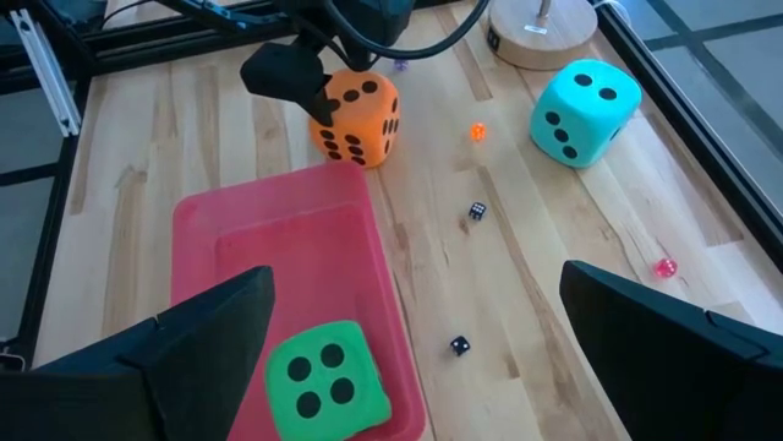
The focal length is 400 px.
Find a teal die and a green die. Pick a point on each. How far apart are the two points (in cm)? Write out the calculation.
Teal die: at (591, 97), depth ≈ 39.3 cm
Green die: at (330, 403), depth ≈ 27.7 cm
Difference across the image ≈ 34.7 cm
Depth difference = 39.3 - 27.7 = 11.6 cm
Straight-line distance = √(difference across the image² + depth difference²) = √(34.7² + 11.6²) = 36.6 cm
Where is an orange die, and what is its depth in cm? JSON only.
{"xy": [357, 140], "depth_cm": 41.0}
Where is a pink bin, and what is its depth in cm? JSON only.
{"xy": [289, 222], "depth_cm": 44.0}
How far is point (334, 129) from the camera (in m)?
0.404
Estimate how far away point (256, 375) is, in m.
0.365
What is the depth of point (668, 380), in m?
0.072
